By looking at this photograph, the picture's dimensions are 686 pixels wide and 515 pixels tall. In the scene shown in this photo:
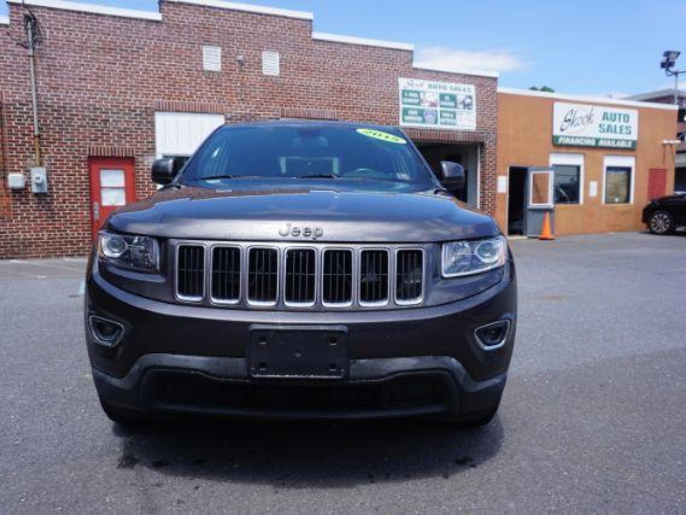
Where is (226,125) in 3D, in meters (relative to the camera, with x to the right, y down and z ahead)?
(-0.85, -0.96, 4.18)

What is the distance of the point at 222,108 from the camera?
42.8 ft

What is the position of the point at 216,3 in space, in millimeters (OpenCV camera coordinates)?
(-2777, -5600, 12674)

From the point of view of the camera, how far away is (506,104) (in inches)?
671

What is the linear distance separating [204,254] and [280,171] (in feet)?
4.40

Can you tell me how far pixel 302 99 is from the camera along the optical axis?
13.8 metres

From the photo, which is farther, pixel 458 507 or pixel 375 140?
pixel 375 140

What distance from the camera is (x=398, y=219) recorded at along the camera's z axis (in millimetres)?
2333

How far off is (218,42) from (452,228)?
11.9m

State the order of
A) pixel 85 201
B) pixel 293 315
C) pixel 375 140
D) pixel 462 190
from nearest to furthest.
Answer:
pixel 293 315 < pixel 375 140 < pixel 85 201 < pixel 462 190

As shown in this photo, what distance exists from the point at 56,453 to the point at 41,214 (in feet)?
33.9

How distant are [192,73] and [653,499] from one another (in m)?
12.4

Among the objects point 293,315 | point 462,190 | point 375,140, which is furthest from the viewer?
point 462,190

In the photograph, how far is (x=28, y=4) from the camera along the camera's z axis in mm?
11133

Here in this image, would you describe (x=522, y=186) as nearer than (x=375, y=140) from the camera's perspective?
No

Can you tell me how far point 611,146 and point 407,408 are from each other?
19.6 m

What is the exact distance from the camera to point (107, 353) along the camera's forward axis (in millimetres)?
2291

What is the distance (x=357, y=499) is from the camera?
7.47ft

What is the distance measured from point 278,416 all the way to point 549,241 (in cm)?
1562

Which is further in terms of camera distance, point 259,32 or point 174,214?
point 259,32

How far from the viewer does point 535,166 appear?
1782 cm

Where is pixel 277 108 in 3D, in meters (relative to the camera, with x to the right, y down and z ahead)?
(-1.55, -3.50, 13.62)

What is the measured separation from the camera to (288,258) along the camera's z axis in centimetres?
221
